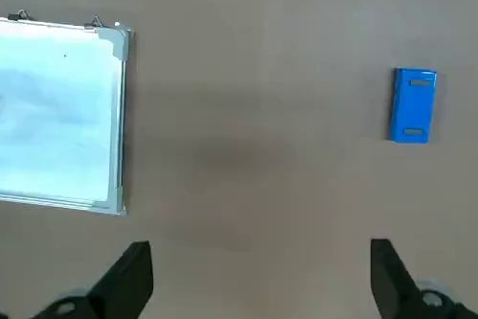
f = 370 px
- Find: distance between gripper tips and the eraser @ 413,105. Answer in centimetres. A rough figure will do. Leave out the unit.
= 43
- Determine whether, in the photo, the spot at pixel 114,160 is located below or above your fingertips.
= above
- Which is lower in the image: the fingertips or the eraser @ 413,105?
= the fingertips
